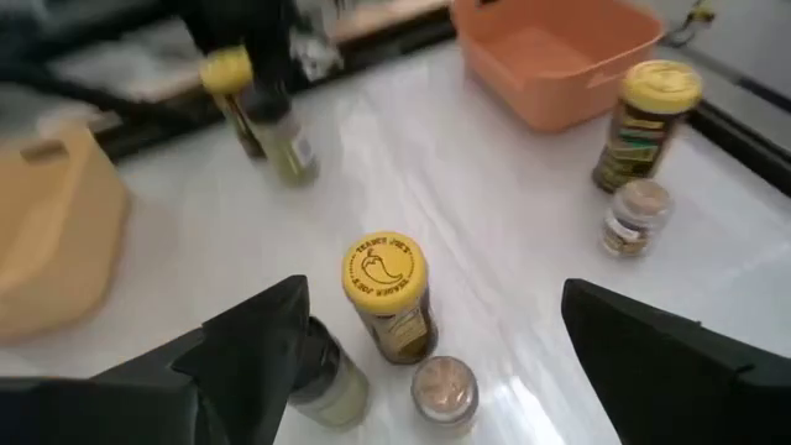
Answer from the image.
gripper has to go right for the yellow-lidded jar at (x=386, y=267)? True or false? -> False.
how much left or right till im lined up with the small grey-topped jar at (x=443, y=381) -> Right by 1.3 centimeters.
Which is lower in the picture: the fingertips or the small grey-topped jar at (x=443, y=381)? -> The small grey-topped jar at (x=443, y=381).
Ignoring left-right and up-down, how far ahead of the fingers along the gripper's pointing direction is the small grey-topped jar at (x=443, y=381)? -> Around 8.6 centimeters.
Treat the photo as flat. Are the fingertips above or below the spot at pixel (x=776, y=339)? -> Above.
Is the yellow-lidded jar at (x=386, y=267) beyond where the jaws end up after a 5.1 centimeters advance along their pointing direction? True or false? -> True.
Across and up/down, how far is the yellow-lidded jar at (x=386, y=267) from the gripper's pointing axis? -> Left by 1.9 centimeters / down by 4.6 centimeters.
